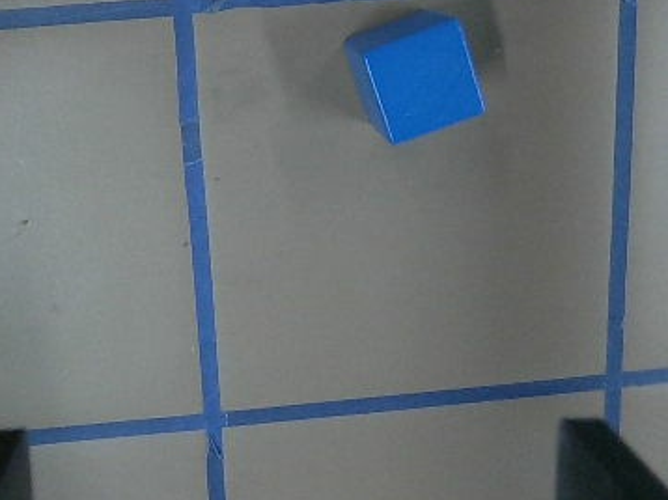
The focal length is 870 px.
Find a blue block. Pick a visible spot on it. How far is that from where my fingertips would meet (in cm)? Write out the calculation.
Where the fingertips would meet: at (288, 445), depth ≈ 16.0 cm
Blue block: at (413, 64), depth ≈ 41.2 cm
Forward = object depth − fingertip depth = 41.2 − 16.0 = 25.2 cm
Right of the fingertips ≈ 7.8 cm
Down from the fingertips ≈ -9.1 cm
Distance = √(forward² + right² + down²) = √(25.2² + 7.8² + (-9.1)²) = 27.9 cm
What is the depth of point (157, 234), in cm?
47.8
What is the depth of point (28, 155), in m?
0.464
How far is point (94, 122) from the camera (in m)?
0.462
